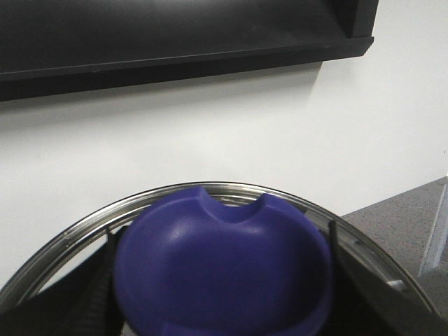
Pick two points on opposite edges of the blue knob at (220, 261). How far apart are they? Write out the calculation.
Actual span ≈ 5.3 cm
Opposite edges: (115, 261), (330, 261)
Span in pixels = 330 − 115 = 215 px
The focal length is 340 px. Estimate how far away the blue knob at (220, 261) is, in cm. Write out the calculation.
Distance = focal length × actual span ÷ span in pixels = 340 × 5.3 ÷ 215 = 8.4 cm
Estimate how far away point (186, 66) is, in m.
0.33
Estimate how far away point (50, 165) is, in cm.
36.3
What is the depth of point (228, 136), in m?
0.46
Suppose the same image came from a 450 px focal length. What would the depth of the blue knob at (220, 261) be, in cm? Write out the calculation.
Distance = focal length × actual span ÷ span in pixels = 450 × 5.3 ÷ 215 = 11.1 cm
